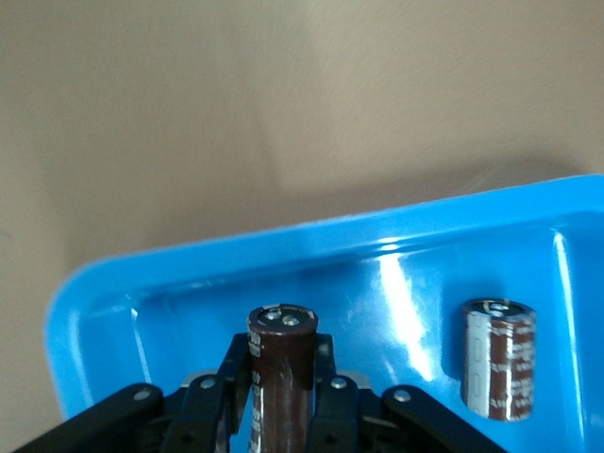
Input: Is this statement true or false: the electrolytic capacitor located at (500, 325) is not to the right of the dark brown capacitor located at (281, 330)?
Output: False.
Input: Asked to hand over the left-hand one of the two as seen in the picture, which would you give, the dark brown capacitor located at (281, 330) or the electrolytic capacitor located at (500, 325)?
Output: The dark brown capacitor.
